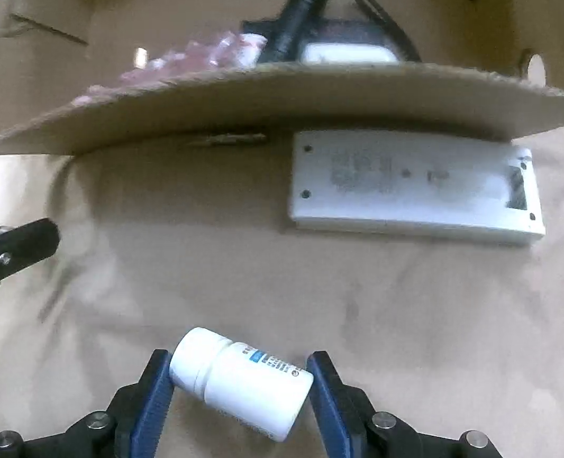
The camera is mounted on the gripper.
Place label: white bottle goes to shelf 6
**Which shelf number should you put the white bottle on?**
Shelf 6

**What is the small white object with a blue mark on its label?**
It is a small white bottle with a cap.

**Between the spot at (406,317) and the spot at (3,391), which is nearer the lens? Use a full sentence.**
Measured from the camera, the closer of the spot at (3,391) and the spot at (406,317) is the spot at (406,317).

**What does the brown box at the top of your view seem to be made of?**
It seems to be made of cardboard.

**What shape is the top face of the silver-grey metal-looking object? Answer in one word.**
Rectangular

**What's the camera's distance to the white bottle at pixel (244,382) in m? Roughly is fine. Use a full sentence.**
The estimated depth of the white bottle at pixel (244,382) from the camera is 0.09 metres.

